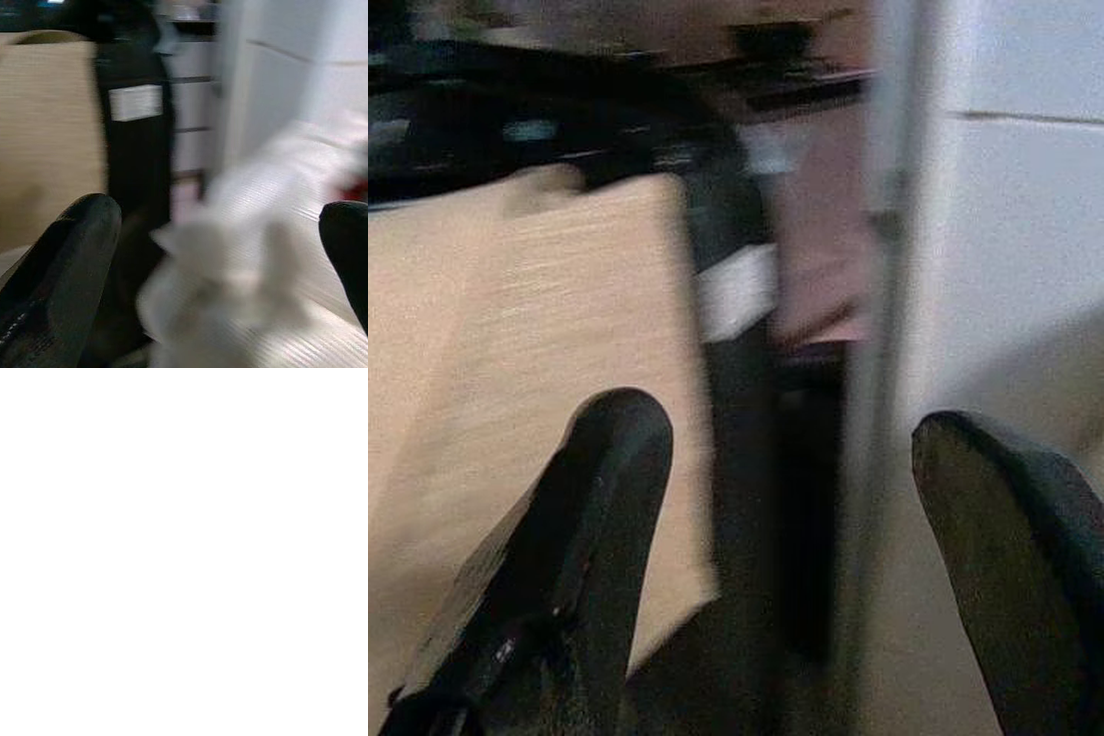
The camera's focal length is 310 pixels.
### So how far away from us is the white bag near x=258, y=260 in this picture?
Around 6.5 in

### Distance from the spot at pixel x=219, y=131 to the white bag near x=258, y=260?
Around 12.5 in

### Does the camera see the spot at pixel x=310, y=356 at a greater distance than the spot at pixel x=51, y=192?
No

### Compare the spot at pixel x=347, y=142 with the spot at pixel x=87, y=173: which one is closer to the camera?
The spot at pixel x=347, y=142

### Estimate the camera's range to the spot at pixel x=219, y=131.
Around 18.0 in

### Is the spot at pixel x=91, y=228 less than 5.3 in away from where the picture was taken?
Yes

### How far apart are the spot at pixel x=347, y=142 and the spot at pixel x=87, y=173 in real space, point to point?
Around 13.5 in

